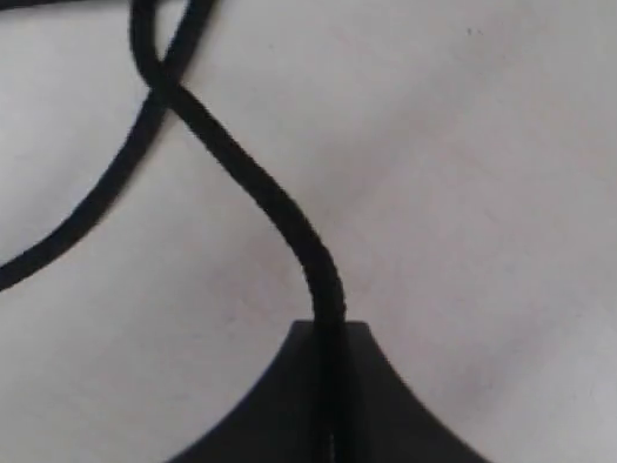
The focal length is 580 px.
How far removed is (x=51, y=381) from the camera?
0.570 ft

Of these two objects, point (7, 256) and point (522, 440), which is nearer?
point (7, 256)

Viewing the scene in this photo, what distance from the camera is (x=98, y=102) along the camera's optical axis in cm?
15.9

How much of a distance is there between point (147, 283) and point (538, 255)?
0.417ft

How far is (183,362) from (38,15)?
105 millimetres

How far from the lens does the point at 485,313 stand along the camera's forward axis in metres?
0.196

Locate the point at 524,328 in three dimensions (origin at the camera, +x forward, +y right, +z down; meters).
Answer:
(0.200, 0.074, 0.033)

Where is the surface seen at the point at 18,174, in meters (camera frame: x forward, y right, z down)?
(0.159, -0.079, -0.016)

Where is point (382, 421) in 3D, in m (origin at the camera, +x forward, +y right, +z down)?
(0.080, 0.010, 0.026)

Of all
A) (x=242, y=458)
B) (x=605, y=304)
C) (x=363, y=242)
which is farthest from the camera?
(x=605, y=304)

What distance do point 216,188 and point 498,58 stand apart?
95 millimetres

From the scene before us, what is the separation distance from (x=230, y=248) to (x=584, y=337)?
12.9 cm

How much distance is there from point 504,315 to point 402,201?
0.056 meters

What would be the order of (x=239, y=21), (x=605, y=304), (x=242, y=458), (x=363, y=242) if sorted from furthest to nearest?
(x=605, y=304) → (x=363, y=242) → (x=239, y=21) → (x=242, y=458)

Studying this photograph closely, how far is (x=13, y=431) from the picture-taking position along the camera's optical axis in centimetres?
17.5

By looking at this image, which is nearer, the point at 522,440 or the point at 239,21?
the point at 239,21

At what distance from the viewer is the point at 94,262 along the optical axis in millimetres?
168

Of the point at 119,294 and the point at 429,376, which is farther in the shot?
the point at 429,376

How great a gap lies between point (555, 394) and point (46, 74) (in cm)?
19.4

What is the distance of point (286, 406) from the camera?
0.273ft

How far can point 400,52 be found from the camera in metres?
0.171

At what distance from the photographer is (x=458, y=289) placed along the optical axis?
0.192 m

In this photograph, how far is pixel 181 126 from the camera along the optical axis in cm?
16.4
